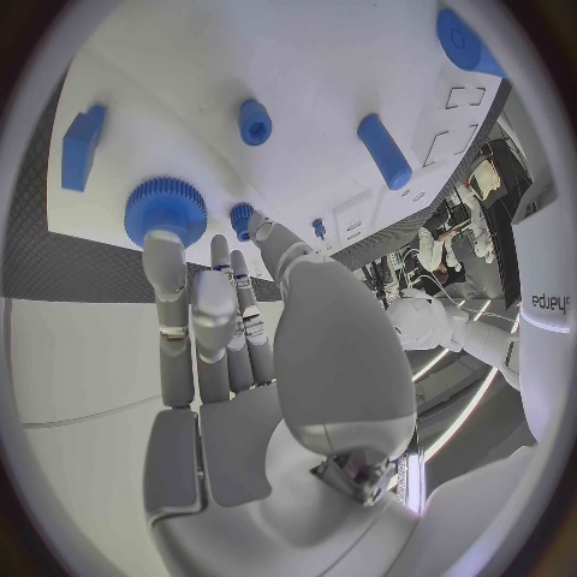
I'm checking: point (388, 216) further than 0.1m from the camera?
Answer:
yes
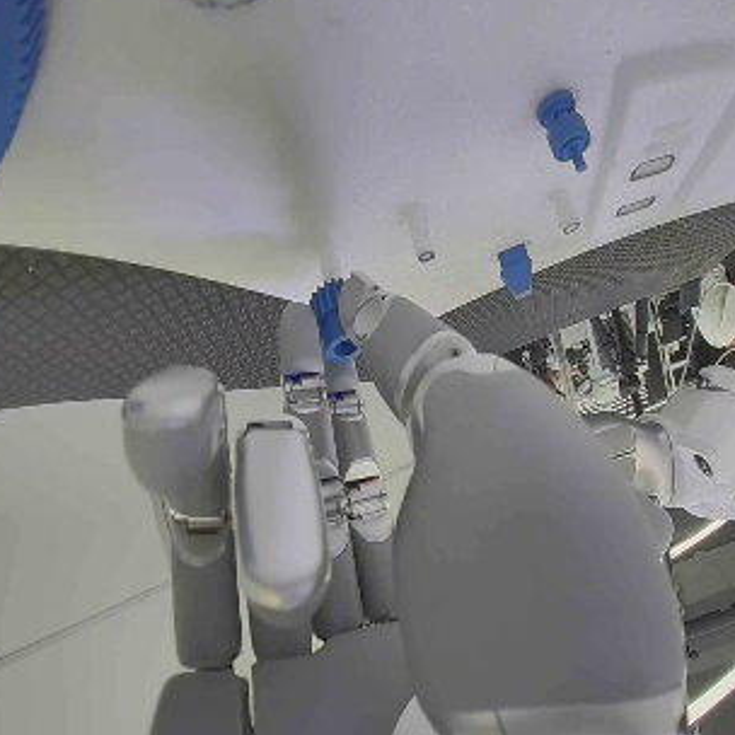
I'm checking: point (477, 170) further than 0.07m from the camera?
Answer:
yes
